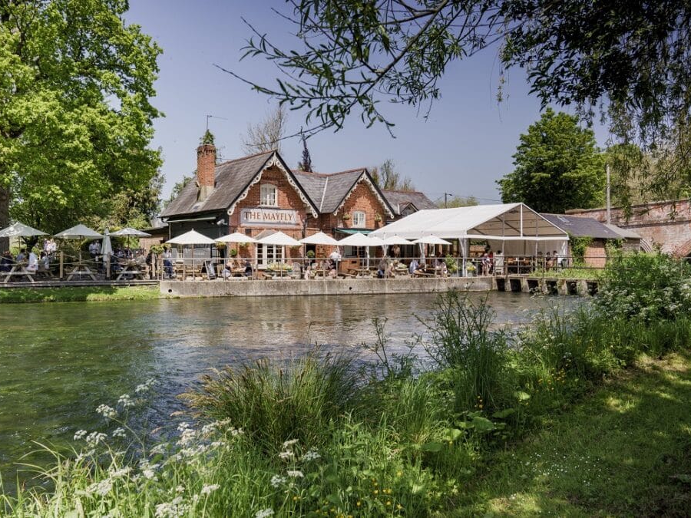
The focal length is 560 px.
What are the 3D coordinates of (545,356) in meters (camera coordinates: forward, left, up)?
(6.64, -2.36, -1.15)

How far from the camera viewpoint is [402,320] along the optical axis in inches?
651

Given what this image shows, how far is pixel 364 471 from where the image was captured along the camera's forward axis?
4.07 meters

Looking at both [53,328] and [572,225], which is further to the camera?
[572,225]

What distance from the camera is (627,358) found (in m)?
7.15

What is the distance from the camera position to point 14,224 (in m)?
21.9

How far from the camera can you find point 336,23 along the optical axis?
3.55 m

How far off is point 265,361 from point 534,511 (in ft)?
9.37

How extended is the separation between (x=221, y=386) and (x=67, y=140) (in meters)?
16.9

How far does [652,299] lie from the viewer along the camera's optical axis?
29.2 feet

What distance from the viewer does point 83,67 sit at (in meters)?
21.2

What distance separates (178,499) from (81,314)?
16.0 metres

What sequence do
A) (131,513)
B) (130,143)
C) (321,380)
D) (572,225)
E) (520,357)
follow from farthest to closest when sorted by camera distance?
(572,225), (130,143), (520,357), (321,380), (131,513)

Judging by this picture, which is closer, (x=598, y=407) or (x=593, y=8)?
(x=593, y=8)

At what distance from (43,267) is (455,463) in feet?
77.1

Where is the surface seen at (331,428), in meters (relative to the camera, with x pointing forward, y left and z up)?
(4.84, 0.13, -1.48)

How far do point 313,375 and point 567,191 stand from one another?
1875 inches

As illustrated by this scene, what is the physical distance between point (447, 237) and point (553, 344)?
24.8 metres

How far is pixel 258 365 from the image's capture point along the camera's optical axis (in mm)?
5446

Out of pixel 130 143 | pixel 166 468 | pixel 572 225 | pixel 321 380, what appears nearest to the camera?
pixel 166 468

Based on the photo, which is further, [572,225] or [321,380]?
[572,225]

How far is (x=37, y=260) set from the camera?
2465 centimetres

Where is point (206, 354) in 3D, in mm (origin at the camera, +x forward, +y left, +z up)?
(11048, 2777, -1905)
